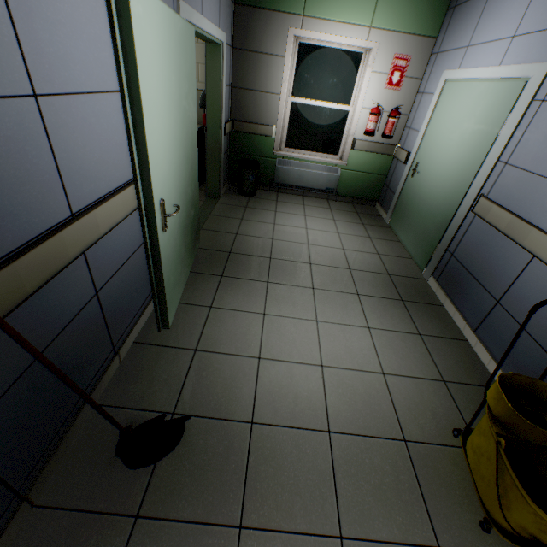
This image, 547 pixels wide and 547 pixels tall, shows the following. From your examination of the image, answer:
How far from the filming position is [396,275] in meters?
3.44

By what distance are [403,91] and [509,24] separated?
5.93ft

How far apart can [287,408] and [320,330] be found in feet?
2.68

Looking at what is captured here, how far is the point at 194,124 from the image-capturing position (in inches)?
99.3

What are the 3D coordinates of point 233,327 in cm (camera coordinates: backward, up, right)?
(-238, -47, -35)

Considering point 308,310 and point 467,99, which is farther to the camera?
point 467,99

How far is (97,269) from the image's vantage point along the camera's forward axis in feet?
5.15

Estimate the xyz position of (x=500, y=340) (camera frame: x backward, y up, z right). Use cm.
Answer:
(-231, -57, 192)

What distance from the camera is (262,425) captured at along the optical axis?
1741mm

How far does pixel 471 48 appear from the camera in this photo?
321cm

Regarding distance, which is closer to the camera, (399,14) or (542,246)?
(542,246)

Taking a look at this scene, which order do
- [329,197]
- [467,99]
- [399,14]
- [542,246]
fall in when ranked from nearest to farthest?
[542,246] → [467,99] → [399,14] → [329,197]

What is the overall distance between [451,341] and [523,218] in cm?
121

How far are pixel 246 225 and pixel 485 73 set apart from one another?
320cm

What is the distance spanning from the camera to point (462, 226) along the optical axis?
295cm

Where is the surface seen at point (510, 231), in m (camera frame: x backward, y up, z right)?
(-2.29, 0.35, 1.99)

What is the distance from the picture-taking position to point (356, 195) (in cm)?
539

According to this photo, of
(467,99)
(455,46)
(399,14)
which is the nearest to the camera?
(467,99)

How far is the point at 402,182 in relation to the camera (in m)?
4.43

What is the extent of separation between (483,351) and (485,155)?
1923mm

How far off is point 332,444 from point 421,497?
53 centimetres

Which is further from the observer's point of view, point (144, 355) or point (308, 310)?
point (308, 310)

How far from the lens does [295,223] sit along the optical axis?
4.32m
